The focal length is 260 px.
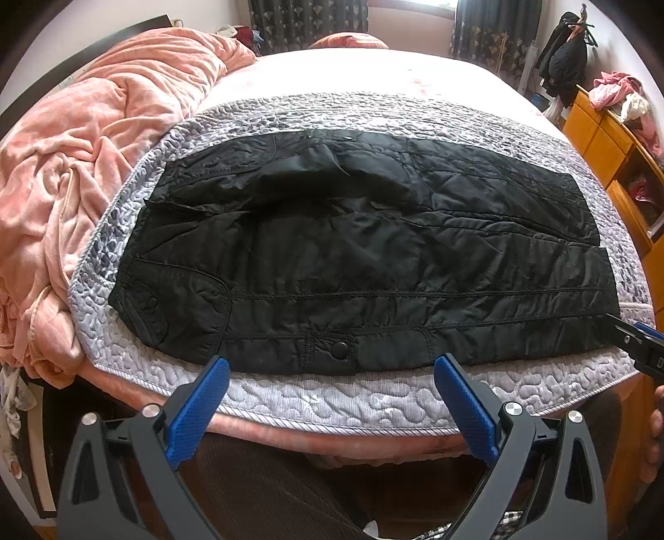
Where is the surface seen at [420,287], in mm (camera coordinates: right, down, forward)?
(107, 6, 295)

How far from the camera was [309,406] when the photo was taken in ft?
0.77

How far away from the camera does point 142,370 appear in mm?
248

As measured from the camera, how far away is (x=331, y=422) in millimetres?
227

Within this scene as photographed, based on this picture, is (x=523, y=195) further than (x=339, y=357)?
Yes

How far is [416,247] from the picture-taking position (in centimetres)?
32.1

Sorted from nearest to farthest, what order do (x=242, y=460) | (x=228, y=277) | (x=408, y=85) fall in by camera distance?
1. (x=242, y=460)
2. (x=228, y=277)
3. (x=408, y=85)

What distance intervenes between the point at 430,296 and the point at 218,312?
0.800 feet

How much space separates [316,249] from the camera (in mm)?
319

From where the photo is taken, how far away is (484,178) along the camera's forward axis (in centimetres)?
38.9

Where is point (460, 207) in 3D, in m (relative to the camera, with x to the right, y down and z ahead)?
(0.206, -0.120, 0.358)

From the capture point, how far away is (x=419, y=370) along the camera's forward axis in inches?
10.00

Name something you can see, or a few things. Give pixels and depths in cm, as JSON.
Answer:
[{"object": "bed", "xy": [374, 71], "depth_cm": 71.4}]

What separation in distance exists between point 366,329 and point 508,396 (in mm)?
198

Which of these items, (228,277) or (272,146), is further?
(272,146)

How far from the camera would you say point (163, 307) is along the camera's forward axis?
0.26m

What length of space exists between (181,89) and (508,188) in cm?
88.2

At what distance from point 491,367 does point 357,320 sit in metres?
0.17
